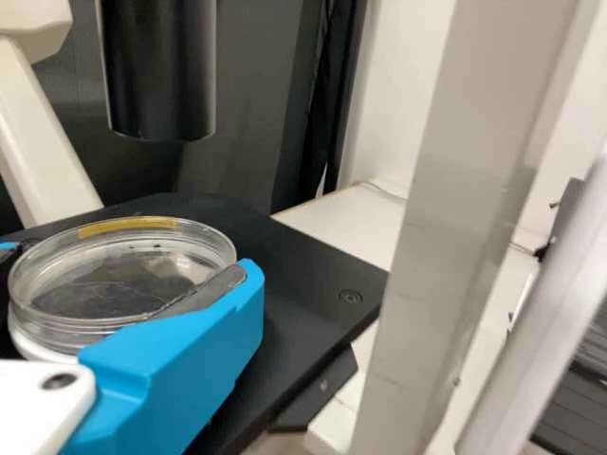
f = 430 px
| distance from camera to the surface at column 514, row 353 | 16.1 cm |
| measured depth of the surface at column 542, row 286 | 15.7 cm |
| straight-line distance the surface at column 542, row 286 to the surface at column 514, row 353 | 2.7 cm |
